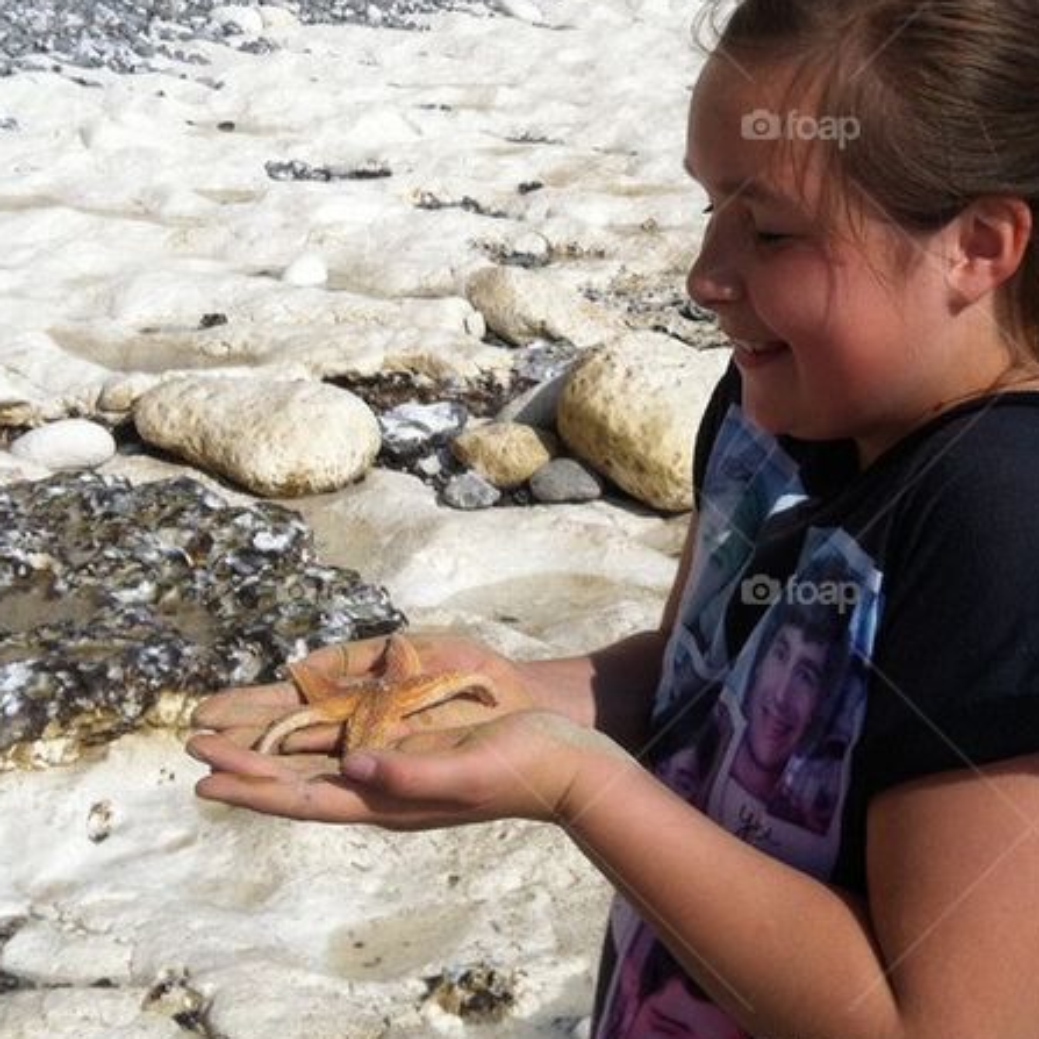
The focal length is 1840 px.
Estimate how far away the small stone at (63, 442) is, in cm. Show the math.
Edges: (9, 451), (115, 437)
Real span ≈ 23.7 cm
Apparent span = sqrt((115 - 9)^2 + (451 - 437)^2) = 107 px
Distance from the camera = focal length * real span / apparent span = 1840 * 23.7 / 107 = 407.6 cm
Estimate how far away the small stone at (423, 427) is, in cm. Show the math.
Edges: (380, 436), (469, 418)
Real span ≈ 22.1 cm
Apparent span = sqrt((469 - 380)^2 + (436 - 418)^2) = 91 px
Distance from the camera = focal length * real span / apparent span = 1840 * 22.1 / 91 = 446.9 cm
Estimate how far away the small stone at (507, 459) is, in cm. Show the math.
Edges: (453, 455), (551, 455)
Real span ≈ 23.0 cm
Apparent span = 551 - 453 = 98 px
Distance from the camera = focal length * real span / apparent span = 1840 * 23.0 / 98 = 431.8 cm
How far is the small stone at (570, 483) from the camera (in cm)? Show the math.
Edges: (527, 486), (602, 486)
Real span ≈ 17.3 cm
Apparent span = 602 - 527 = 75 px
Distance from the camera = focal length * real span / apparent span = 1840 * 17.3 / 75 = 424.4 cm
